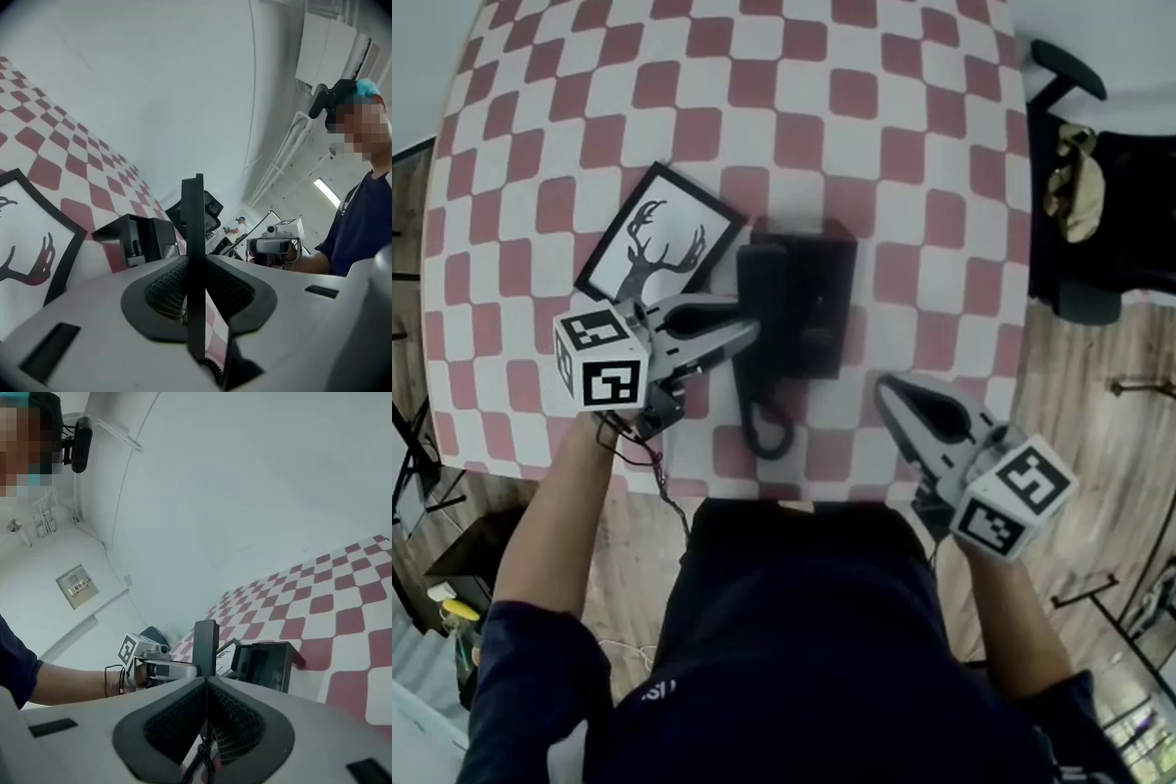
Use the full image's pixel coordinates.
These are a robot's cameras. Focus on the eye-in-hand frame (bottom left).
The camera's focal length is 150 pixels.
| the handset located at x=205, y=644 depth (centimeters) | 24 |
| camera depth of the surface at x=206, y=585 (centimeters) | 122 |
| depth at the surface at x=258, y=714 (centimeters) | 5 |
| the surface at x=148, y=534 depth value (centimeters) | 137 |
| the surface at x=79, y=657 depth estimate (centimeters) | 173 |
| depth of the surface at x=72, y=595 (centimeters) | 188 |
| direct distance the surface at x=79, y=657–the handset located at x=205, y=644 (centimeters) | 245 |
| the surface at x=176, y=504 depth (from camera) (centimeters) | 98 |
